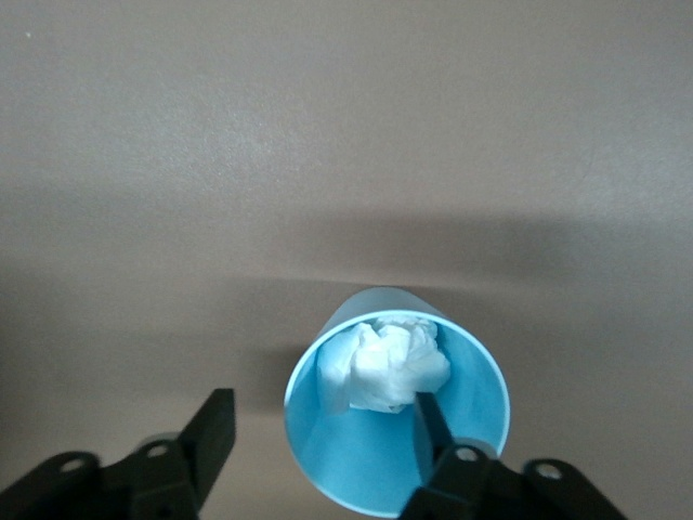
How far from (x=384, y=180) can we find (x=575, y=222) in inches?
3.90

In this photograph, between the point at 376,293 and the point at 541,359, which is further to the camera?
the point at 541,359

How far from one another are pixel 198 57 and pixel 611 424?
0.946ft

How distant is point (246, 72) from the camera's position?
201 mm

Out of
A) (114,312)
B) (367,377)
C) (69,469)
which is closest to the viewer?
(69,469)

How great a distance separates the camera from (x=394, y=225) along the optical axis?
8.37 inches

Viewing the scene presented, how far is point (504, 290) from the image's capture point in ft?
0.71

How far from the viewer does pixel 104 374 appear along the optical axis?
228mm

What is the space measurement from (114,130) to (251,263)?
0.09 meters

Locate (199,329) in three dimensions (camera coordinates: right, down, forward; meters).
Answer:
(-0.080, 0.035, 0.223)

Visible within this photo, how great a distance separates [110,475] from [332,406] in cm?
9.8

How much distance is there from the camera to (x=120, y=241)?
216 mm

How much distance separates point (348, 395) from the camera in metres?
0.20

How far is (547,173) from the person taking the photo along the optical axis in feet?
0.68

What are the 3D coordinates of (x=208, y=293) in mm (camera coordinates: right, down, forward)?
(-74, 15, 220)

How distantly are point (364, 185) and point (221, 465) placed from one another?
5.39 inches

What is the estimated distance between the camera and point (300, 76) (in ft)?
0.66

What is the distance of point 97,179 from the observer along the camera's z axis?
0.21 m

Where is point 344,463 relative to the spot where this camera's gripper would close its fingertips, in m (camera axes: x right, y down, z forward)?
(0.008, 0.017, 0.004)

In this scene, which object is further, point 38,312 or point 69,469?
point 38,312

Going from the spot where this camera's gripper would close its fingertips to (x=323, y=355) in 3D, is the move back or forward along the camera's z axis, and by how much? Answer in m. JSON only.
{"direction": "forward", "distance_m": 0.026}

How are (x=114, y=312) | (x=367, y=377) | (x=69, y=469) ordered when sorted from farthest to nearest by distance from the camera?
1. (x=114, y=312)
2. (x=367, y=377)
3. (x=69, y=469)

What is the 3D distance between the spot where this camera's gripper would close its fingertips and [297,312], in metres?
0.07

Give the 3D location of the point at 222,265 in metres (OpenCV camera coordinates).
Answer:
(-0.066, 0.001, 0.217)

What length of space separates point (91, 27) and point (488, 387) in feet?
0.79

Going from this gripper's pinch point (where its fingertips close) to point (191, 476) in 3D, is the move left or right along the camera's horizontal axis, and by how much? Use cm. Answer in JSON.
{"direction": "left", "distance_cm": 3.4}

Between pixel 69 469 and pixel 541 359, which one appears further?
pixel 541 359
